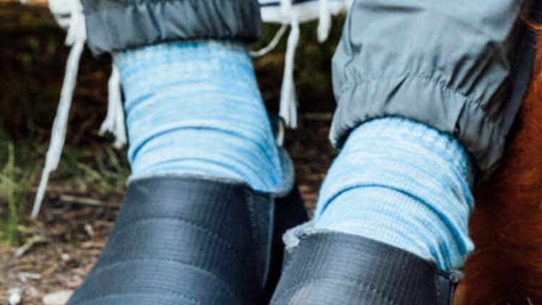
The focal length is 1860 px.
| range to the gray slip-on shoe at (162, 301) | 40.6in. |
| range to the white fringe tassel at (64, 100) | 51.6in. |
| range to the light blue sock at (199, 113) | 43.5in. |
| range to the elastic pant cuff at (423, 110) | 40.1in. |
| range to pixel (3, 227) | 52.5in. |
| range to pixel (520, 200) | 41.9in. |
